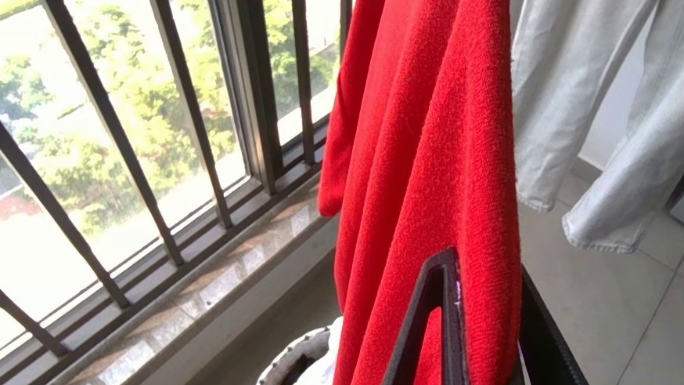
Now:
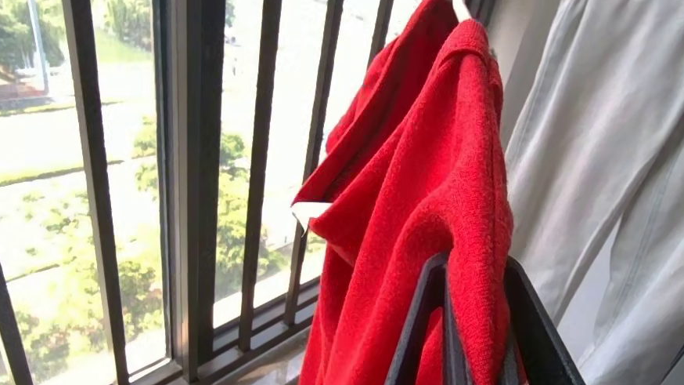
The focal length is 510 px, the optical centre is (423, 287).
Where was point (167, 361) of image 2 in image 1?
[248, 178]
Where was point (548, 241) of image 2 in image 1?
[583, 37]
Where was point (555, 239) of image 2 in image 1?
[590, 34]
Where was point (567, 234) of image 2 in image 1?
[602, 28]
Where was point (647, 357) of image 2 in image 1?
[672, 147]
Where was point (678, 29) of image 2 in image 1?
out of view
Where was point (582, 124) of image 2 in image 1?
out of view
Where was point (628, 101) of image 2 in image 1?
out of view
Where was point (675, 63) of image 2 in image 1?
out of view
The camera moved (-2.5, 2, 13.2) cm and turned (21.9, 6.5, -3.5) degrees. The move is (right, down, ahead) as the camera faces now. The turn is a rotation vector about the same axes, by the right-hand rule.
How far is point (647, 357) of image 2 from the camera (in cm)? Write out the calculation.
Match in image 1: (672, 147)
Lens distortion: small
Corrected for the turn = (672, 147) rotated by (-21.9, -6.5, 3.5) degrees = (600, 360)
Shift in x = 600 - 647 = -47 px
Pixels from centre = 600 - 423 = 177 px
Depth = (focal length * move right - pixels from centre * move ahead) / shift = (510 * (-2.5) - 177 * 13.2) / (-47) = (-1275 - 2336.4) / (-47) = -3611.4 / (-47) = 76.8 cm
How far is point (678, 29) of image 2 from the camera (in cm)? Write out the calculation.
Match in image 1: out of view, so can't triangulate
Depth by eye ≈ 63.5 cm
